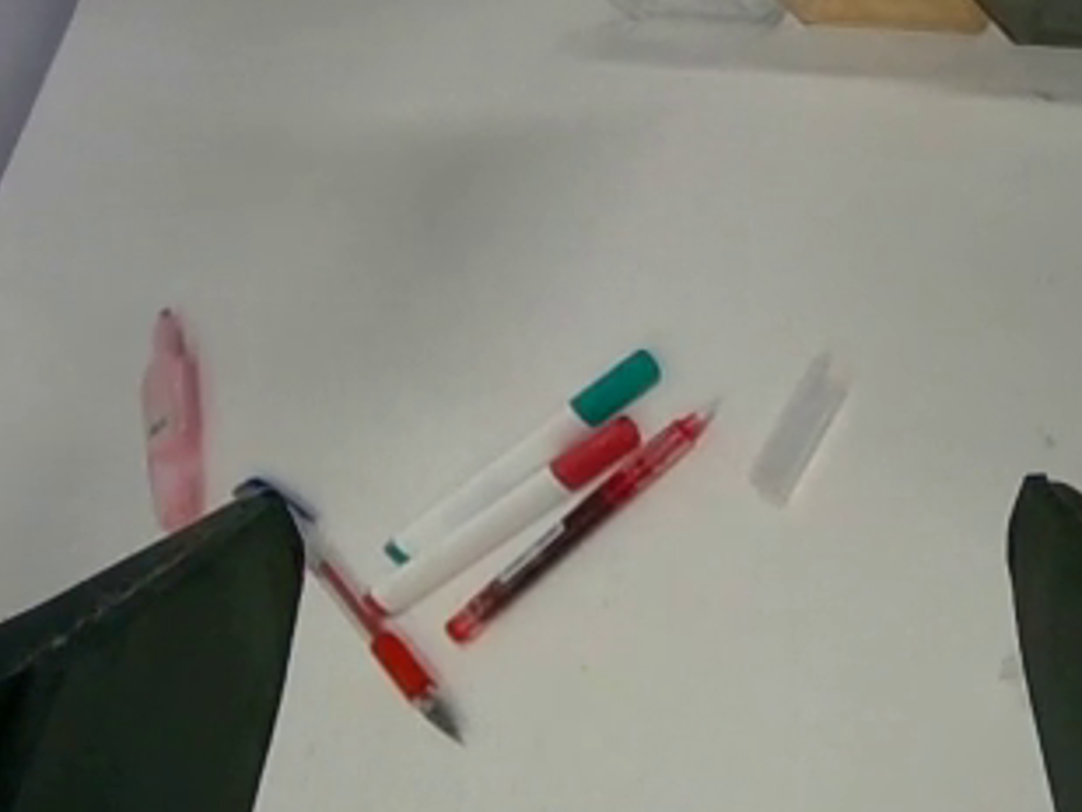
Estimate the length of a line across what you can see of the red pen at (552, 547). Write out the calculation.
Physical size ~ 12.0 cm
Endpoints: (451, 636), (714, 406)
Apparent size = sqrt((714 - 451)**2 + (636 - 406)**2) = 349 px
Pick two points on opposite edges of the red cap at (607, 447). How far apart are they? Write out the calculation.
Physical size ~ 3.0 cm
Endpoints: (559, 479), (635, 429)
Apparent size = sqrt((635 - 559)**2 + (479 - 429)**2) = 91 px
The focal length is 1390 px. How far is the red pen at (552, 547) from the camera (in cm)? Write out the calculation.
Depth = focal length * physical size / apparent size = 1390 * 12.0 / 349 = 47.8 cm
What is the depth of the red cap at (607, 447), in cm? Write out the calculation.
Depth = focal length * physical size / apparent size = 1390 * 3.0 / 91 = 45.8 cm
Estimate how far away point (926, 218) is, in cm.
41.6
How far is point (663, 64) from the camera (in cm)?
50.5
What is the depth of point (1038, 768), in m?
0.341
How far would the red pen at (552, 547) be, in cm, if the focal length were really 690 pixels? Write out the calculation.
Depth = focal length * physical size / apparent size = 690 * 12.0 / 349 = 23.7 cm
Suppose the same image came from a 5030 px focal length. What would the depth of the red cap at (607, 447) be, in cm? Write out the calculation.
Depth = focal length * physical size / apparent size = 5030 * 3.0 / 91 = 165.8 cm
